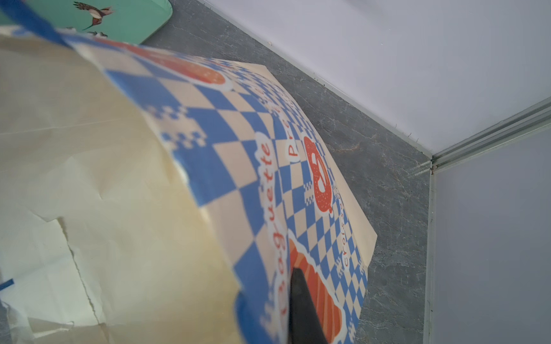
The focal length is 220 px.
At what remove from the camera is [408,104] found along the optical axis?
525mm

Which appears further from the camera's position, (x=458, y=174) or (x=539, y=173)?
(x=458, y=174)

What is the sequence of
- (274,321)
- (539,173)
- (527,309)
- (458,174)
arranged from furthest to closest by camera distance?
1. (458,174)
2. (539,173)
3. (527,309)
4. (274,321)

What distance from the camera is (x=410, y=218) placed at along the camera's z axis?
477 mm

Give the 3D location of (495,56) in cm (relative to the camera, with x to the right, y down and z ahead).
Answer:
(42.6, -20.8, 37.8)

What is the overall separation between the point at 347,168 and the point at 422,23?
0.996 feet

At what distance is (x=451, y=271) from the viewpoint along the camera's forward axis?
0.452m

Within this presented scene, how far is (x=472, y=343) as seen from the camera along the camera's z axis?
0.375 metres

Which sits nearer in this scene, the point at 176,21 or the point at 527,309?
the point at 527,309

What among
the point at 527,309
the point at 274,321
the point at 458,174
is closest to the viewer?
the point at 274,321

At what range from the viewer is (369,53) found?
46.9 centimetres

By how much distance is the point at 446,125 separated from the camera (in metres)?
0.524

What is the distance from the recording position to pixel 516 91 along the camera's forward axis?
404 millimetres

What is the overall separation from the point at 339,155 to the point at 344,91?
196mm

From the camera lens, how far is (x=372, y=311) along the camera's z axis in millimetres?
380

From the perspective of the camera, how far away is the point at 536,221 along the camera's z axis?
1.183ft

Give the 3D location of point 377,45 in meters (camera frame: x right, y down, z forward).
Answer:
(0.226, -0.263, 0.450)

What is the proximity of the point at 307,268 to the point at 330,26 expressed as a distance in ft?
1.665

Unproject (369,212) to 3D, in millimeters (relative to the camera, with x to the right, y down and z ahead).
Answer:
(200, 78, 449)

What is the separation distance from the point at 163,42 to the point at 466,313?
0.771 meters

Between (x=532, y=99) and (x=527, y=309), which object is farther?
(x=532, y=99)

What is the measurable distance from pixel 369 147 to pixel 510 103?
0.299 m

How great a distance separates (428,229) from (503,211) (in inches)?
5.44
